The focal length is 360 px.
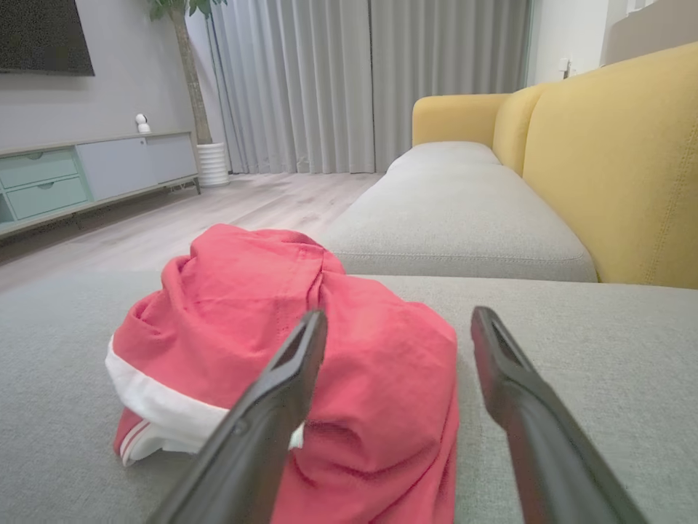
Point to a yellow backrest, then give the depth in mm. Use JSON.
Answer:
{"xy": [691, 145], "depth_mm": 440}

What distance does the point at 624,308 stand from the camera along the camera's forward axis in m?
0.343

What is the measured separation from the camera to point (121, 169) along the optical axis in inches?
100.75

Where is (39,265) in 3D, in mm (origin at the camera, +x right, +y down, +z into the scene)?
(-1469, 19, 1849)

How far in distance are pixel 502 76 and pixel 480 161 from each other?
2293 mm

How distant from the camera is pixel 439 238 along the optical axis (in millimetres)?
681

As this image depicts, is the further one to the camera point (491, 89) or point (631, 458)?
point (491, 89)

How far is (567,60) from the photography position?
77.06 inches

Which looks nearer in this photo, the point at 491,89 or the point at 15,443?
the point at 15,443

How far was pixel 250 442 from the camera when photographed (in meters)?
0.067

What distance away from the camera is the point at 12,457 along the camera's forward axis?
9.66 inches

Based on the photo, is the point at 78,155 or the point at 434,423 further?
the point at 78,155

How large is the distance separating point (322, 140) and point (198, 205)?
1.669 meters

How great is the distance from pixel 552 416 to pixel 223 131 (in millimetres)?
4542

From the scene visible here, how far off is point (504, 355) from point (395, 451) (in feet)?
0.362

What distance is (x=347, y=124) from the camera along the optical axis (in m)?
3.901

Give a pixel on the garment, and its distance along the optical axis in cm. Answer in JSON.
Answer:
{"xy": [254, 306], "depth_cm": 21.0}

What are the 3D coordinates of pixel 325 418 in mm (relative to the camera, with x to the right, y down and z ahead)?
(-12, 77, 174)

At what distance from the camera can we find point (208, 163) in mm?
3539
